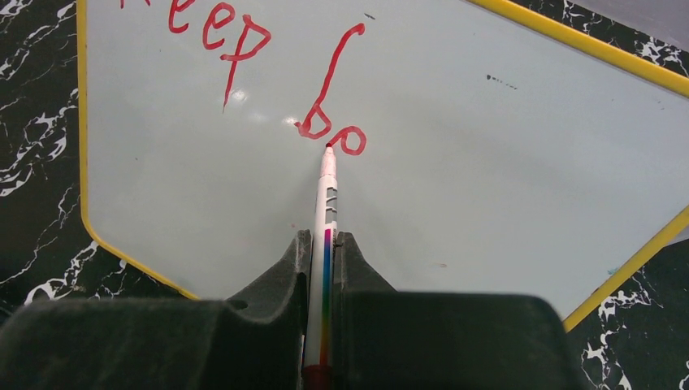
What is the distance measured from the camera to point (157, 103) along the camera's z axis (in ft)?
0.740

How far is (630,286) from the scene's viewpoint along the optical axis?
36.6 centimetres

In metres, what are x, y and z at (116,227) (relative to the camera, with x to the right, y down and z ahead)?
(-0.185, 0.023, 0.282)

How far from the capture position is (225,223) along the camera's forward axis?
246 millimetres

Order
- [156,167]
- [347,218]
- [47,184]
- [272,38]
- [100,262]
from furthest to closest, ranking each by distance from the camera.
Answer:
[47,184] > [100,262] > [156,167] > [347,218] > [272,38]

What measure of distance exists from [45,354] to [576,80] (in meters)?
0.189

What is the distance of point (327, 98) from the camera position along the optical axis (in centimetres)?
19.1

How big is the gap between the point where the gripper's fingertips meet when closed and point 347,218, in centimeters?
6.6

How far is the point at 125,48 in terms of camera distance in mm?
217

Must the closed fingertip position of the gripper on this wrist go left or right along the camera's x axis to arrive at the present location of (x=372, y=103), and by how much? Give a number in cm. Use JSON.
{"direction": "right", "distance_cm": 2.2}

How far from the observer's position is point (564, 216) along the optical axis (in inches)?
6.97

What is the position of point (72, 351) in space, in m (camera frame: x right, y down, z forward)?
(-0.024, 0.013, 0.030)

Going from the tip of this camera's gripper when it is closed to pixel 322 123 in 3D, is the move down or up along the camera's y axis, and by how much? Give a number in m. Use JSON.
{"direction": "up", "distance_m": 0.060}

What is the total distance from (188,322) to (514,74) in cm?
17.1

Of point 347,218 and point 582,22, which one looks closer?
point 347,218

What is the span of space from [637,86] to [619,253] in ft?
0.268

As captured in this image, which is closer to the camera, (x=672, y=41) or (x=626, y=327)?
(x=626, y=327)

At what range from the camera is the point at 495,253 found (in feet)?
0.640

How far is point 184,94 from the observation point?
0.217 m

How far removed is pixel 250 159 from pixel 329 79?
7.2 cm

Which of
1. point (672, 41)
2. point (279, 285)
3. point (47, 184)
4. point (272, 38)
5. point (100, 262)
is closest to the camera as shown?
point (279, 285)

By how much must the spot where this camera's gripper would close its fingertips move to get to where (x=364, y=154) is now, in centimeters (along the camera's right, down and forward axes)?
(1.9, -4.2, 4.7)

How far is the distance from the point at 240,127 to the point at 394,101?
96mm

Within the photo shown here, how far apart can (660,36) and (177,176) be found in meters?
0.688

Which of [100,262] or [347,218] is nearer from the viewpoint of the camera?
[347,218]

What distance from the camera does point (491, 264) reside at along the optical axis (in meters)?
0.198

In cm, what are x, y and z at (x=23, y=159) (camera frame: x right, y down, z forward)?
(-32.2, -3.9, 34.9)
